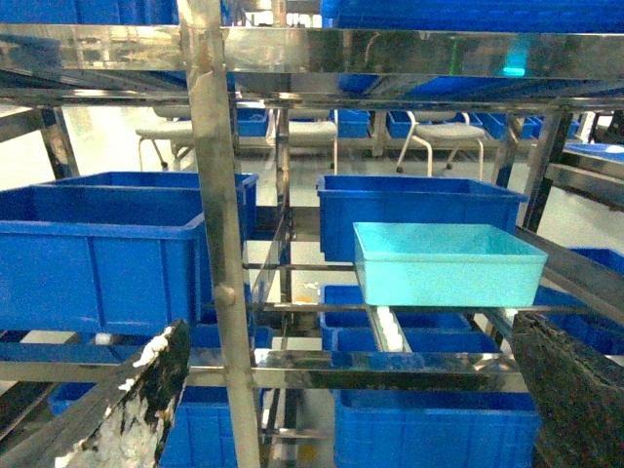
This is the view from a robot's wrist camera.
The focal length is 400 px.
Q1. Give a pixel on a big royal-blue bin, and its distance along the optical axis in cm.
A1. 107,250, 53 centimeters

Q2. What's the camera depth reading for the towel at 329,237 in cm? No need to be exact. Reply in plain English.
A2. I can't spot any towel.

